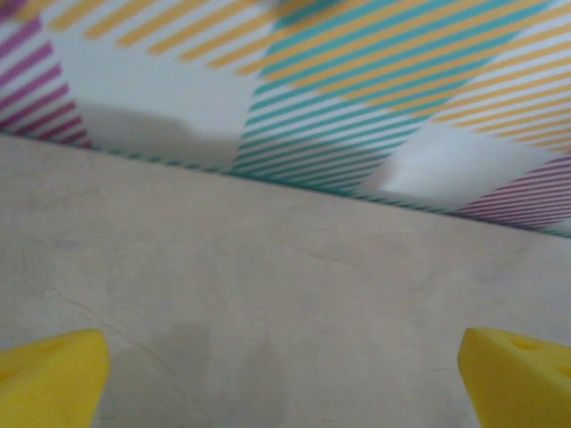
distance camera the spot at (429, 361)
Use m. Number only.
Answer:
0.214
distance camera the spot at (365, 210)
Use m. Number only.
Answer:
0.239
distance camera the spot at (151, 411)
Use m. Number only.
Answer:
0.169
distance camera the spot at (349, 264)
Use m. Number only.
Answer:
0.223
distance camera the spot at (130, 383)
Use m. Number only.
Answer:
0.170
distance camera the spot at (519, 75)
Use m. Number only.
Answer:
0.146
